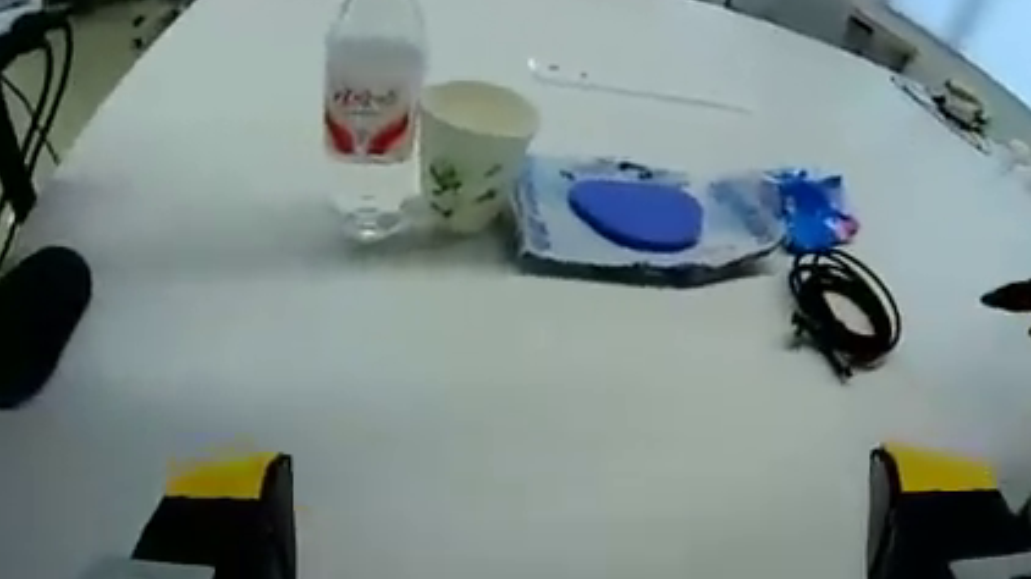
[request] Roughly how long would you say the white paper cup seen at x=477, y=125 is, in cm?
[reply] 9.3 cm
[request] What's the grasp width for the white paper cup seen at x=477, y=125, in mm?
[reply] 61 mm
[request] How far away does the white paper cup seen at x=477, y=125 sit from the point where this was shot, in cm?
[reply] 30.0 cm
